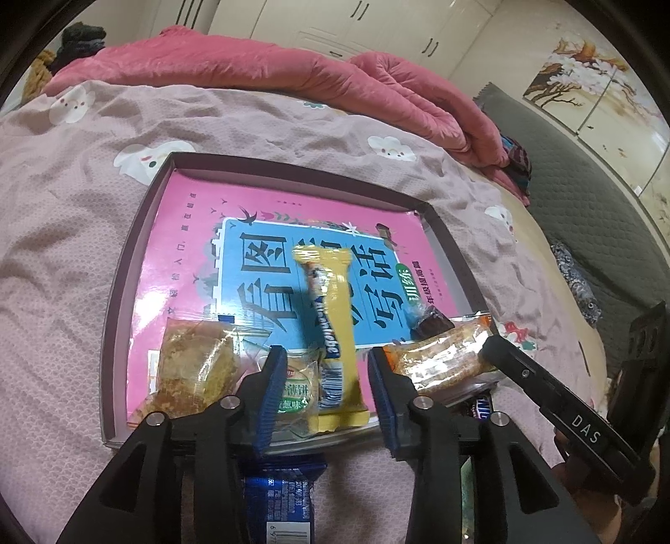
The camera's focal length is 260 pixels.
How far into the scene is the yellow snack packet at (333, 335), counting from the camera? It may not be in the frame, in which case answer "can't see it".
Approximately 13.9 cm
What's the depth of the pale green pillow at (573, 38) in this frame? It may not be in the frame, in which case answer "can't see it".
can't see it
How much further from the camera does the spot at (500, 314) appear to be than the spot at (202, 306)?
Approximately 14.7 cm
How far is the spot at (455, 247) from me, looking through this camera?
Approximately 26.8 cm
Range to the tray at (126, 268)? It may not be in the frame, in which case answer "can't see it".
Approximately 11.8 cm
